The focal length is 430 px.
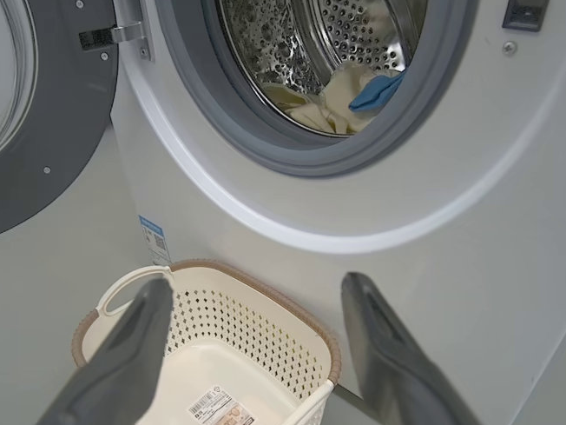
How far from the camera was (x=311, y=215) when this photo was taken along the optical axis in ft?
1.58

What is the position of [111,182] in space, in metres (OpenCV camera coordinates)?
(-0.460, -0.078, 1.144)

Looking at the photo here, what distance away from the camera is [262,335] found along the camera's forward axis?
59.2 cm

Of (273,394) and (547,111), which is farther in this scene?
(273,394)

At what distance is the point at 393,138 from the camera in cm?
37.7

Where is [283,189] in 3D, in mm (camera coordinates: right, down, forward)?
(0, -26, 493)

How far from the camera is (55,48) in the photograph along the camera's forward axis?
1.552 feet

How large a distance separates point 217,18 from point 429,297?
1.323 feet

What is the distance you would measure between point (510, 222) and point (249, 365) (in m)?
0.43

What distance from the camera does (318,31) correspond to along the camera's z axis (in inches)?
31.11

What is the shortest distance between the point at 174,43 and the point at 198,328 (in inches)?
15.70

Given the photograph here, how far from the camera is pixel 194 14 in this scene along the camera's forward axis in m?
0.51

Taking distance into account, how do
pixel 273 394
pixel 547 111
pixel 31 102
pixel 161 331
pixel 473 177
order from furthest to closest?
pixel 273 394 → pixel 31 102 → pixel 473 177 → pixel 547 111 → pixel 161 331

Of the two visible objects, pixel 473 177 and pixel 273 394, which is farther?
pixel 273 394

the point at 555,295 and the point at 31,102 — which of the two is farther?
the point at 31,102

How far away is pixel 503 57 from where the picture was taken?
30.5 cm

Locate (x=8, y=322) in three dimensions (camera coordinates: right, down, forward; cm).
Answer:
(-49.2, 19.5, 71.8)

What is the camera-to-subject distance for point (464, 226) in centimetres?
35.0

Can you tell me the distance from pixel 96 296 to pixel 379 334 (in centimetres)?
78.4

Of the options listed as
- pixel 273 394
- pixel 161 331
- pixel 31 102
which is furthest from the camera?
pixel 273 394

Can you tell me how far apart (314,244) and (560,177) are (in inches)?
9.54

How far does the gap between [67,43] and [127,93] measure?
0.352 ft

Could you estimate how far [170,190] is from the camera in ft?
2.01
